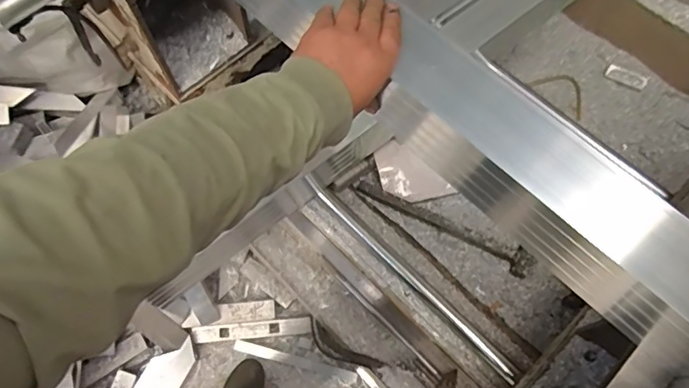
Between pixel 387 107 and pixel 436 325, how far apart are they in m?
0.40

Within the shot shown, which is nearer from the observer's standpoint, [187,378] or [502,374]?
[502,374]

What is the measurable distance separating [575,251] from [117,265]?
943 millimetres

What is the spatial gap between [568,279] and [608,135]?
0.77 metres

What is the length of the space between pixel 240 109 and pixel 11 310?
8.07 inches

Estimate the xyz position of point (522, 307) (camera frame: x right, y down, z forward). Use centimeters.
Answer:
(33.8, 21.5, 96.6)

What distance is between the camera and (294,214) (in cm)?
101.6

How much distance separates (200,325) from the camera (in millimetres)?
1360

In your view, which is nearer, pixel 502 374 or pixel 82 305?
pixel 82 305

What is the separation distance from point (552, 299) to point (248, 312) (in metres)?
0.77

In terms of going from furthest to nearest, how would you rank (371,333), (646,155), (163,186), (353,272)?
(646,155) → (371,333) → (353,272) → (163,186)

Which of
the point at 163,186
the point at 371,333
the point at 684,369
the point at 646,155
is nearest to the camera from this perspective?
the point at 163,186

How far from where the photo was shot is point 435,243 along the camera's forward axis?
39.95 inches

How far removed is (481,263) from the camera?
3.284ft

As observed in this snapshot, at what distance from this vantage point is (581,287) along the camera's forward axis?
3.236 feet

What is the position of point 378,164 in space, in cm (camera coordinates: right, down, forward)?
(7.1, -6.1, 106.5)

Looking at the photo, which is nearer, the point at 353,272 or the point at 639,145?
the point at 353,272

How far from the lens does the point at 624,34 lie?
5.595ft

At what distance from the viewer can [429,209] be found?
1.05m

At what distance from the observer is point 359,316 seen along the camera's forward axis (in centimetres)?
120.4

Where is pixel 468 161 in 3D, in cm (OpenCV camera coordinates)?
(37.5, -9.9, 153.8)

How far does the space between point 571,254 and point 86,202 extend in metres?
0.95

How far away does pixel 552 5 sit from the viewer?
105.2 cm
